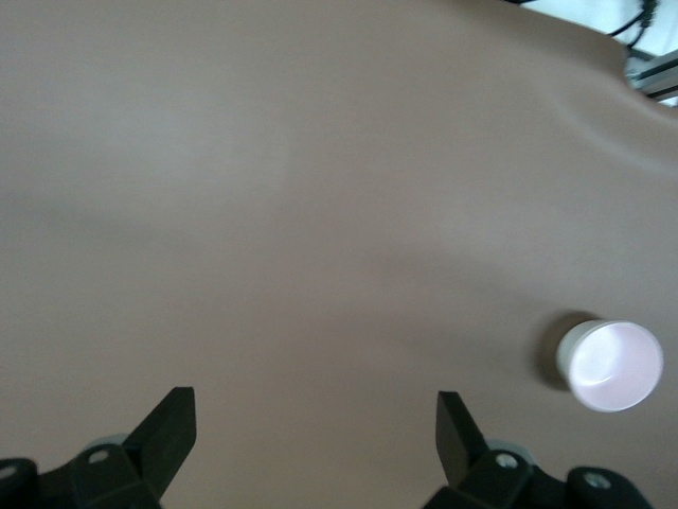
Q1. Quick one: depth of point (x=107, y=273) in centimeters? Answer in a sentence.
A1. The range from the camera to point (x=107, y=273) is 53 centimetres.

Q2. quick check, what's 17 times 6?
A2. 17 times 6 is 102.

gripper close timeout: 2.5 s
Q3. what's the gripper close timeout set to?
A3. The gripper close timeout is 2.5 s.

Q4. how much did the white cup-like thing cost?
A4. I can't tell its price from the photo.

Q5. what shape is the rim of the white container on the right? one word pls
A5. Round

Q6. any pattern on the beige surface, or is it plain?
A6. Plain, no printed pattern

